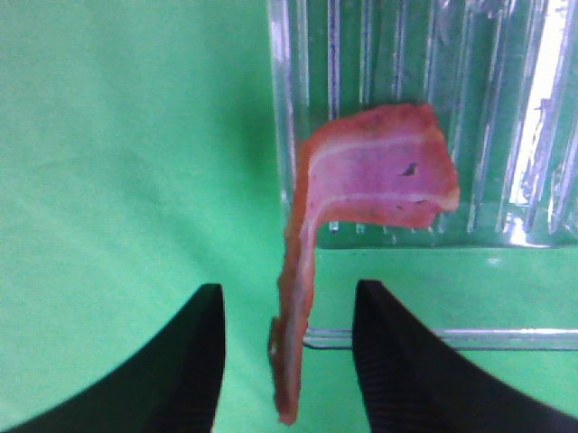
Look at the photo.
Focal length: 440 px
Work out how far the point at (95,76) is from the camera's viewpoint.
15.9 centimetres.
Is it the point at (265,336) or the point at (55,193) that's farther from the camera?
The point at (265,336).
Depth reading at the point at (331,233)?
18.4 centimetres.
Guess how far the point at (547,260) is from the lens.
18.8 centimetres.
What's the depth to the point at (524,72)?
15.3 centimetres.
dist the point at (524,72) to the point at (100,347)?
21.5 centimetres.
